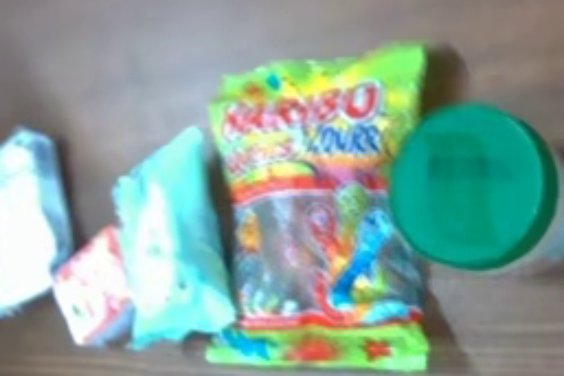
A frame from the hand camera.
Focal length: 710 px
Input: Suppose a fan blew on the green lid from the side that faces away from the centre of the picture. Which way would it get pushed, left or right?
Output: Left.
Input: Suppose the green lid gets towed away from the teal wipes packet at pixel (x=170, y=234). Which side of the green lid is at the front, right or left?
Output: Right.
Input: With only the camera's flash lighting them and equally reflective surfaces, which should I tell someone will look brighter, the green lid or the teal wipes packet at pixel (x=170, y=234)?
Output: The green lid.
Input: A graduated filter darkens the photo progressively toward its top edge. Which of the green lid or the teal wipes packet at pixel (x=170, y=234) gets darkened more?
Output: The green lid.
